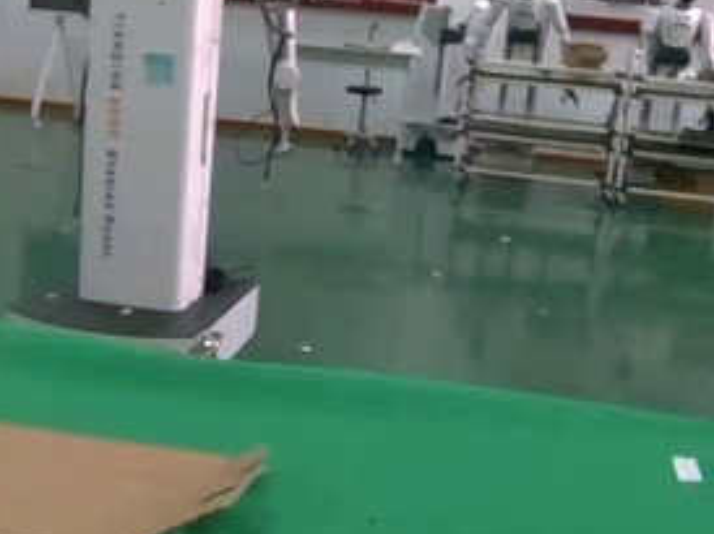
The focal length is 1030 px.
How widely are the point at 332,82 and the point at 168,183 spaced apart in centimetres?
420.5

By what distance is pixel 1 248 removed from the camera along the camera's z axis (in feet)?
13.36

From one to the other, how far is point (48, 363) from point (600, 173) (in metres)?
5.60

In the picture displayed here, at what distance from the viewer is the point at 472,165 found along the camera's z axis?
6.25 m

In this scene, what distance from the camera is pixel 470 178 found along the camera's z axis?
6192 mm

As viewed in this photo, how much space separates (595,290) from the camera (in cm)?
422.0

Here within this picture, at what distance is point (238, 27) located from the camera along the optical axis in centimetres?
634.4

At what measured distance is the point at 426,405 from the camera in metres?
0.77

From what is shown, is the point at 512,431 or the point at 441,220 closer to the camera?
the point at 512,431

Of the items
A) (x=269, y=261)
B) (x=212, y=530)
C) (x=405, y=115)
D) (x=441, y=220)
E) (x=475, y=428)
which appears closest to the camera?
(x=212, y=530)

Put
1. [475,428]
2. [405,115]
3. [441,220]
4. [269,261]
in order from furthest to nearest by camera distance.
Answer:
1. [405,115]
2. [441,220]
3. [269,261]
4. [475,428]

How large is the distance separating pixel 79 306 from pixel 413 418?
2033 millimetres

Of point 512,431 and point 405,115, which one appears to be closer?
point 512,431

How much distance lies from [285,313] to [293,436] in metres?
2.88

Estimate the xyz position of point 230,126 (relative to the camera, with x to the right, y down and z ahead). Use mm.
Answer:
(-815, -897, 6557)

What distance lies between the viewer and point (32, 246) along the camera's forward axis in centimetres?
414.4

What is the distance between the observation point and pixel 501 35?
20.084 ft

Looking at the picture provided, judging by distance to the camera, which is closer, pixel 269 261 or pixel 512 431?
pixel 512 431

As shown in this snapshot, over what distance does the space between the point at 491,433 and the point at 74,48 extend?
6.50 metres

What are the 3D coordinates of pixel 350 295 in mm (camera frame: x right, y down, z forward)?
(-29, 110, 3850)

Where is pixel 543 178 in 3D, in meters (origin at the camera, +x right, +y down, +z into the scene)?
(1.085, -0.515, 6.079)

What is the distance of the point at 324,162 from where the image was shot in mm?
6301

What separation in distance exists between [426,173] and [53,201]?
89.79 inches
